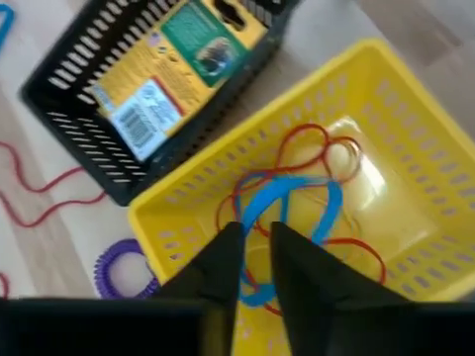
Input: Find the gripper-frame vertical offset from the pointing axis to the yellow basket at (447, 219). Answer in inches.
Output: down by 0.9 inches
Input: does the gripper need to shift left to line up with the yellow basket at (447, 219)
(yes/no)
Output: no
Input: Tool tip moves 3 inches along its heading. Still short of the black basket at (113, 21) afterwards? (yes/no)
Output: yes
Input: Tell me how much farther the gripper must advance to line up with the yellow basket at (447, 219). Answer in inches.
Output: approx. 2.2 inches
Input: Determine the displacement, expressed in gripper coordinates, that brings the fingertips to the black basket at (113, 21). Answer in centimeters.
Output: left by 8.6 centimeters, up by 8.0 centimeters and forward by 14.3 centimeters
